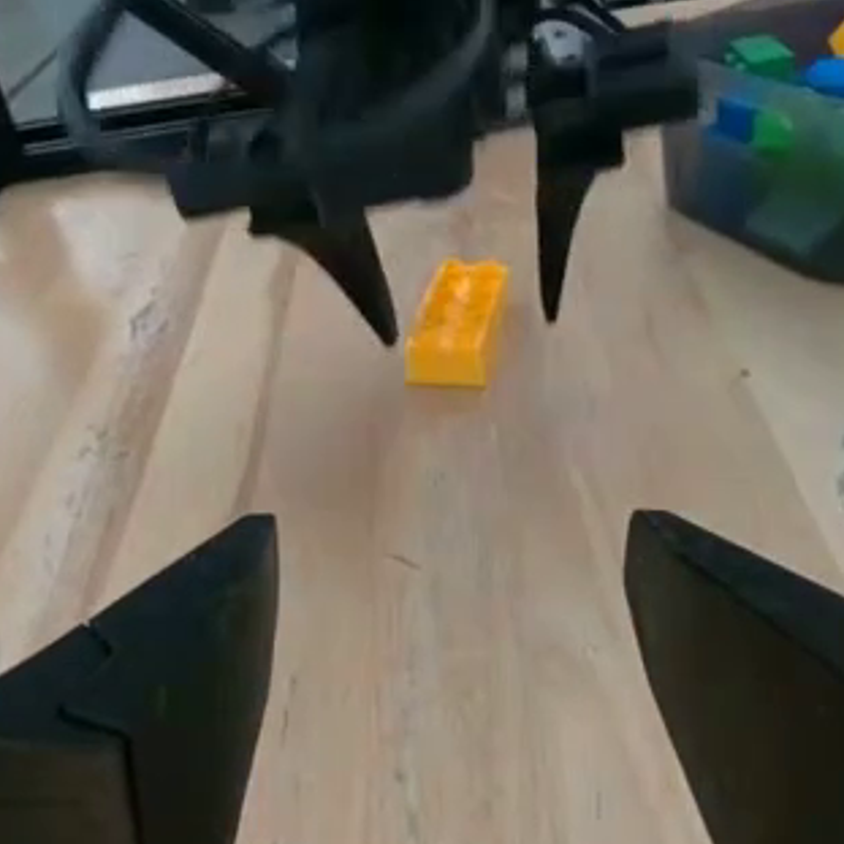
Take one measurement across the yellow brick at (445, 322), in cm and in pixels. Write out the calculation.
True size: about 3.2 cm
Edges: (418, 320), (496, 328)
Apparent size = sqrt((496 - 418)^2 + (328 - 320)^2) = 78 px
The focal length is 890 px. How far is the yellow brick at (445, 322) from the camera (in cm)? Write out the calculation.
Distance = focal length * true size / apparent size = 890 * 3.2 / 78 = 36.5 cm
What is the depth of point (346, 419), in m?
0.35
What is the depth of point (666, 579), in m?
0.09
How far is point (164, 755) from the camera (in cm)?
6.5
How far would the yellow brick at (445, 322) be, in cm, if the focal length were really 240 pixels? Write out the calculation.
Distance = focal length * true size / apparent size = 240 * 3.2 / 78 = 9.8 cm
